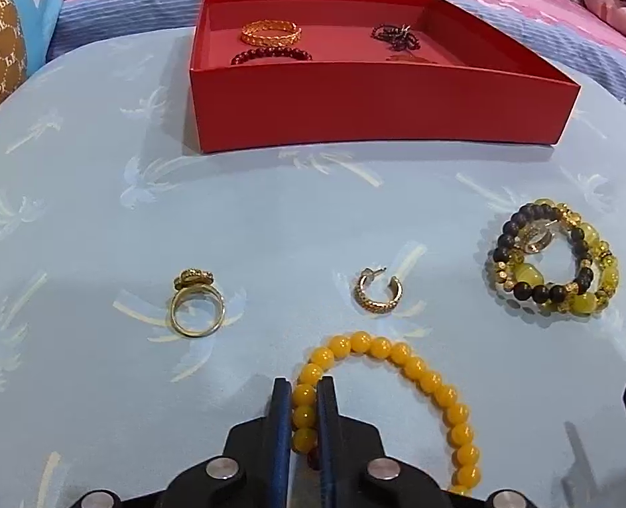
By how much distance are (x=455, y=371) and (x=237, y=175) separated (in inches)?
5.29

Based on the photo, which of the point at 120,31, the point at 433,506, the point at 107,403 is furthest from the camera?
the point at 120,31

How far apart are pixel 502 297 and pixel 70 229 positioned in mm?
196

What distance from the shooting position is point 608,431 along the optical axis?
11.6 centimetres

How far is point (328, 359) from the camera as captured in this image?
13.1 centimetres

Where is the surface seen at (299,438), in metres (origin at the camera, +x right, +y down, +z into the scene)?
(-0.004, 0.055, 0.113)

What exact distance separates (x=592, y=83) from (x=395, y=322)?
0.468m

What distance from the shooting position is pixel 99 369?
12.4 cm

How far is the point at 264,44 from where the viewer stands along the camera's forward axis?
1.062ft

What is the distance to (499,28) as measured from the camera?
43.5 centimetres

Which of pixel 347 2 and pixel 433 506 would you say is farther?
pixel 347 2

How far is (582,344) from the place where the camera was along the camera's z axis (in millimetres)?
143

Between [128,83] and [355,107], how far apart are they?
0.623 ft

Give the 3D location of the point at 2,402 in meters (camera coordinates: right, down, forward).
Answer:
(-0.113, 0.052, 0.110)

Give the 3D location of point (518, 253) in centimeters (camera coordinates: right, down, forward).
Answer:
(9.2, -0.2, 16.5)

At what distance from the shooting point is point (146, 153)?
0.687ft

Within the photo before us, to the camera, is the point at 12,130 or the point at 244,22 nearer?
the point at 12,130

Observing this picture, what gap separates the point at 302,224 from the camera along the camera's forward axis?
6.95 inches

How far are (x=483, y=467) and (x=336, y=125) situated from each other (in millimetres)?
174

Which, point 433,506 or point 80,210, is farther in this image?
point 80,210

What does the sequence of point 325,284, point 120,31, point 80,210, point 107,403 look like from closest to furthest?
point 107,403
point 325,284
point 80,210
point 120,31

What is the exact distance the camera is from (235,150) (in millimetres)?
211

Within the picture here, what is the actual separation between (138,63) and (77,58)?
95mm
